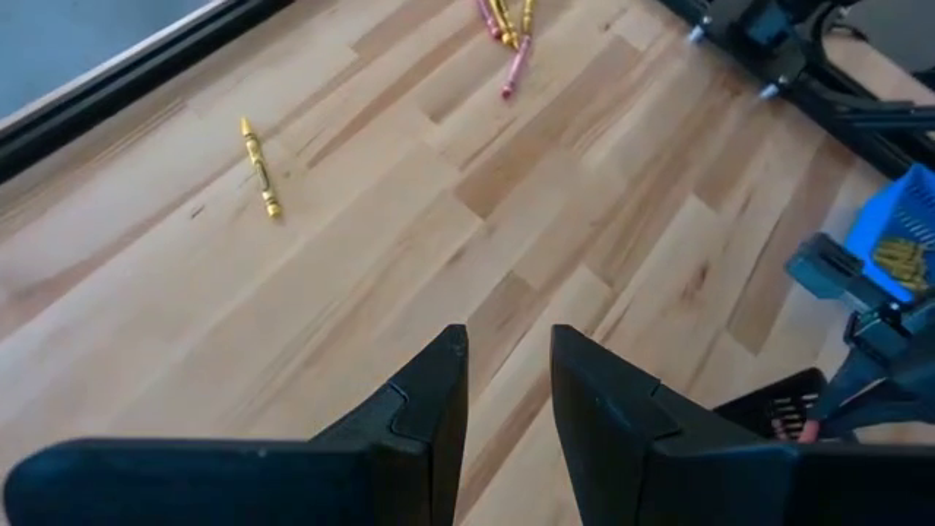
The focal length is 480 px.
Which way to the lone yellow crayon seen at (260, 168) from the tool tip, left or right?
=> left
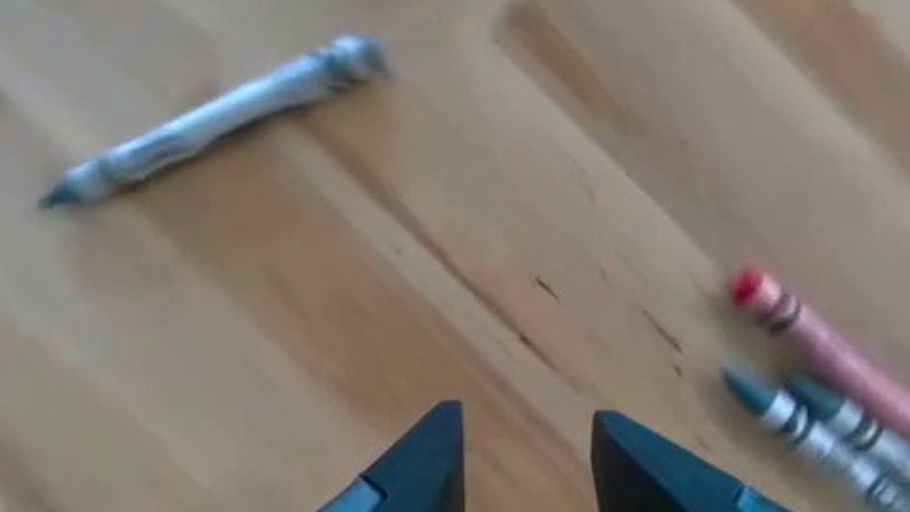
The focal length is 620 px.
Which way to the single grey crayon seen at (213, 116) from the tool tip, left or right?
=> left
